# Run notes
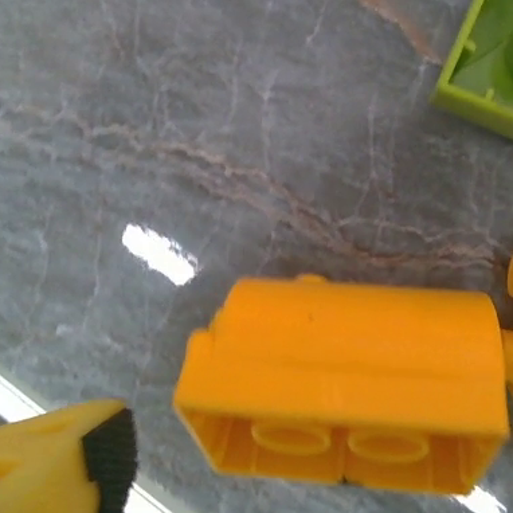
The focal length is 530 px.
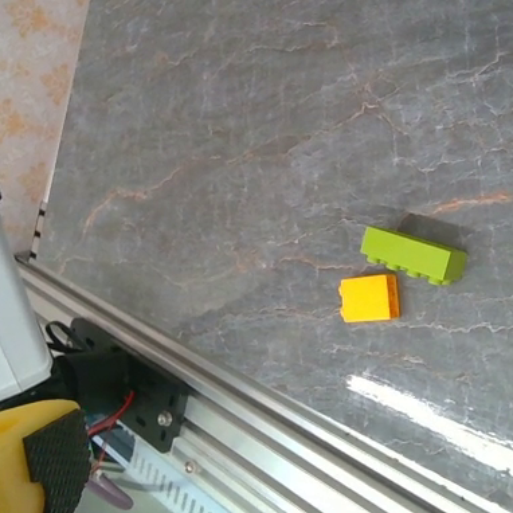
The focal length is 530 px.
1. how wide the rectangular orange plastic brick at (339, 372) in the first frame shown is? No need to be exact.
I'd say 2 in.
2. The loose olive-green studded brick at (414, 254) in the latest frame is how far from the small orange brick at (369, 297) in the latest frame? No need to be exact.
2 in
